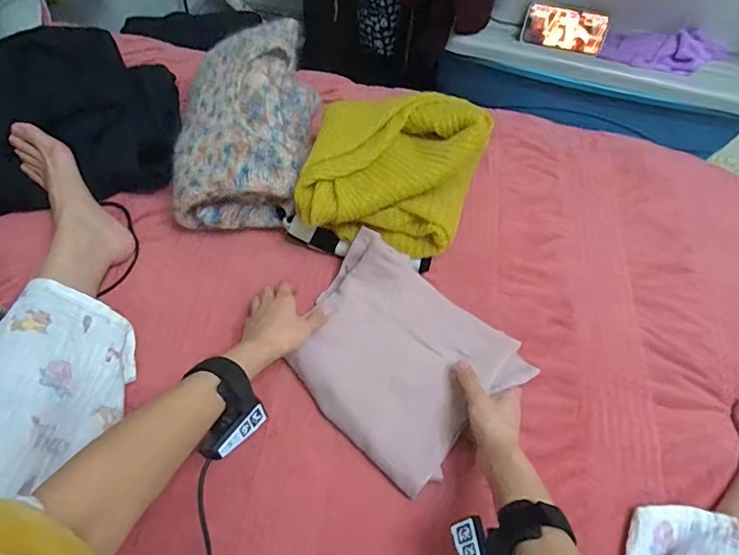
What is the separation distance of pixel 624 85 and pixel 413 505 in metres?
0.93

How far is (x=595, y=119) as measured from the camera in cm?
105.0

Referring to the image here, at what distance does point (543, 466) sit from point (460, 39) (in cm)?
82.8

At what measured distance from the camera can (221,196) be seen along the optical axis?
598 millimetres

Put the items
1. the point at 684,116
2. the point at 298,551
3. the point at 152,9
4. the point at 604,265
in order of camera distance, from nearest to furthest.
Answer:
1. the point at 298,551
2. the point at 604,265
3. the point at 684,116
4. the point at 152,9

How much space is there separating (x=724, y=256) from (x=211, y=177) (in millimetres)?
748

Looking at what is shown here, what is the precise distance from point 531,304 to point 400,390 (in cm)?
23.1

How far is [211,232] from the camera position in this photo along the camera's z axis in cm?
67.0

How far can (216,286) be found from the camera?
63.6cm

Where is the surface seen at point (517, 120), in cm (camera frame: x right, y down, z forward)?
(25.5, -27.2, 83.0)

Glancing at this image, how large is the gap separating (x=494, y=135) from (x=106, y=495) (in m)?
0.74

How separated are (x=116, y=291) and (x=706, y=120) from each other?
1.15 meters

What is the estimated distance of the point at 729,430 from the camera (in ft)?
1.96

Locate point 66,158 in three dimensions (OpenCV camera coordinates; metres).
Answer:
(-0.427, -0.168, 0.633)

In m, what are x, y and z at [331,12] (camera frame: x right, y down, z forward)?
(-0.096, -0.656, 1.153)

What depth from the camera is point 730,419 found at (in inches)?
23.86

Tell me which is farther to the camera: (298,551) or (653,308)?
(653,308)

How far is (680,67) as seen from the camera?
960mm

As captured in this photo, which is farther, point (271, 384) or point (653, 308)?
point (653, 308)

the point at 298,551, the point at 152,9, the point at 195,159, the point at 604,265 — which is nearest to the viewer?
the point at 298,551

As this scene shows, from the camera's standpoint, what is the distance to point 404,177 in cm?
58.9

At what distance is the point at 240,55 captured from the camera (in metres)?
0.68

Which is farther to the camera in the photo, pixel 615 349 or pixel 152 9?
pixel 152 9
